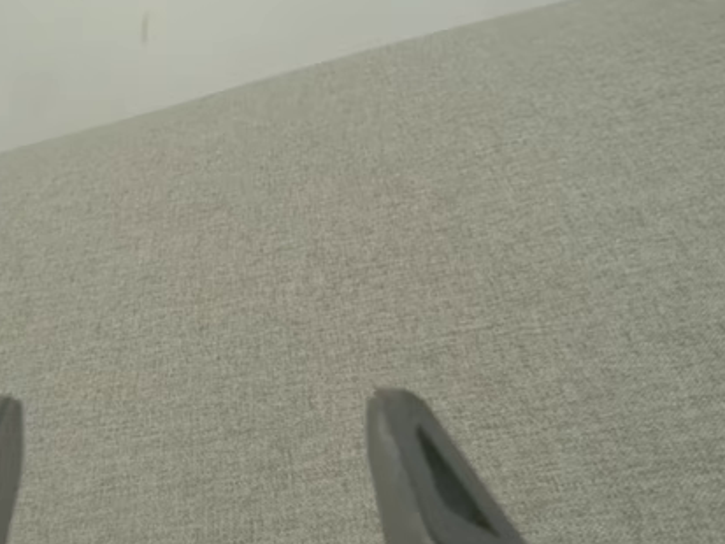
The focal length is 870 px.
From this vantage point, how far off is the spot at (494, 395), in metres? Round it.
Around 0.22 m.
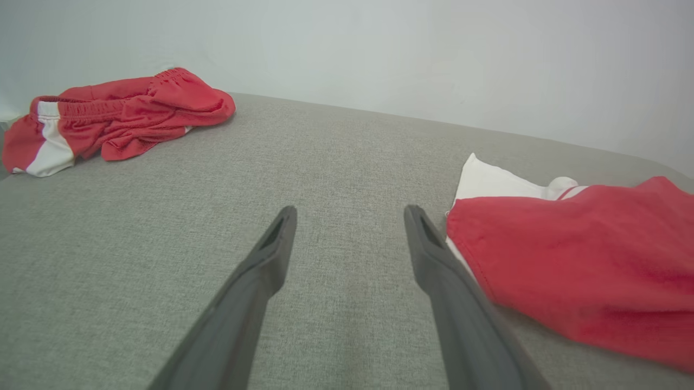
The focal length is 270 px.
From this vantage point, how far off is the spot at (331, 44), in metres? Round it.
Around 0.57 m.
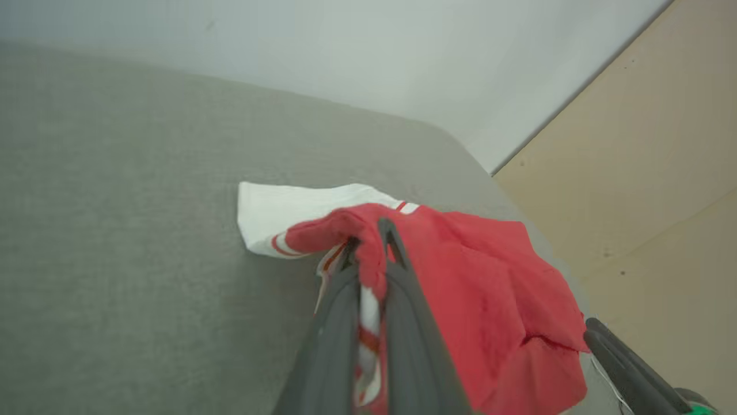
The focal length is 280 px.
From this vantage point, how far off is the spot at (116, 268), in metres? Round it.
Around 0.15 m.
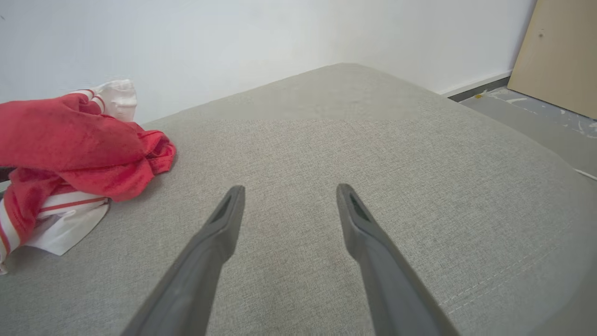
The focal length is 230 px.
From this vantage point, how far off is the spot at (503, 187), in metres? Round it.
Around 0.19 m.
